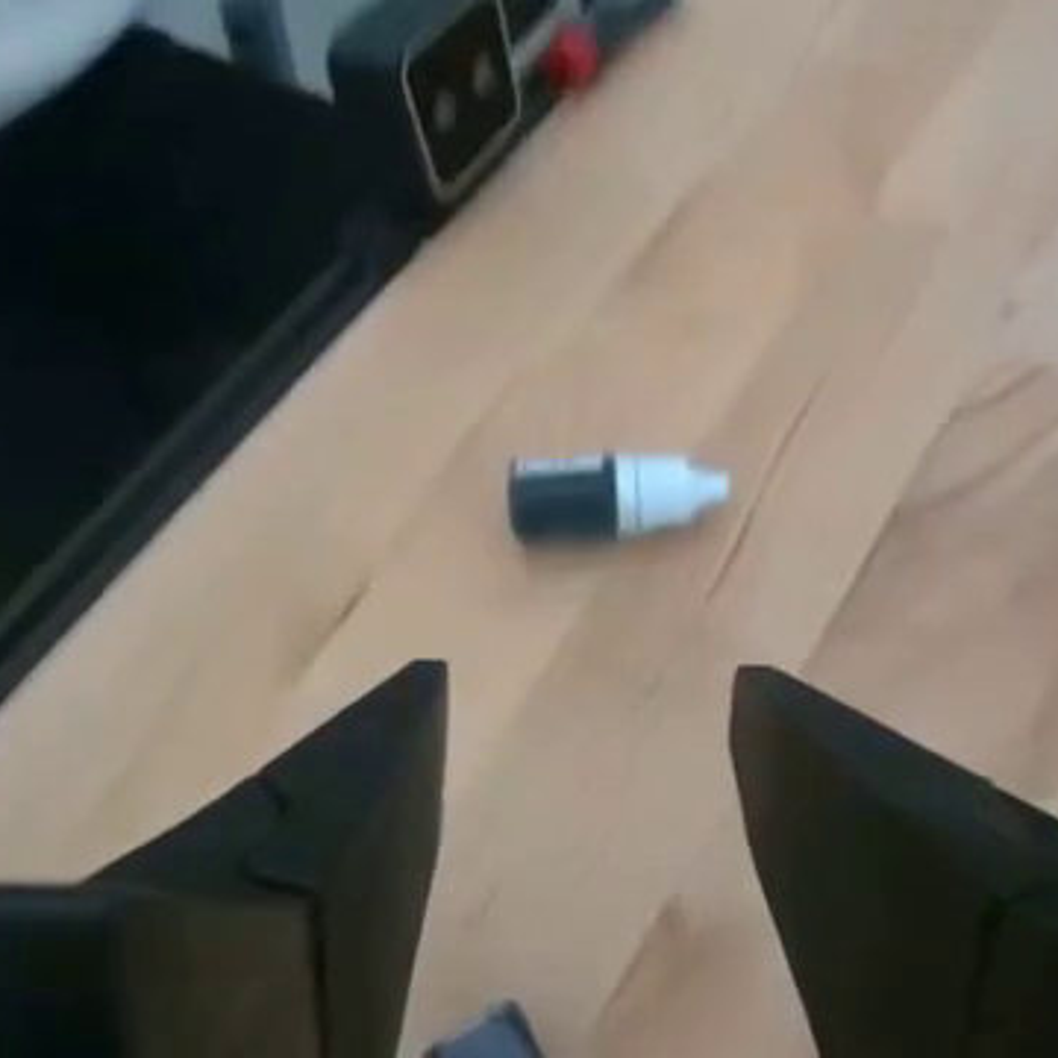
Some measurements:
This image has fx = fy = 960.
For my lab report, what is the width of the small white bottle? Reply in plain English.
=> I'd say 1.8 cm.
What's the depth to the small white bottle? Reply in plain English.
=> The camera is 20.9 cm from the small white bottle.
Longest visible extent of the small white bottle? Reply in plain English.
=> Roughly 4.9 cm.
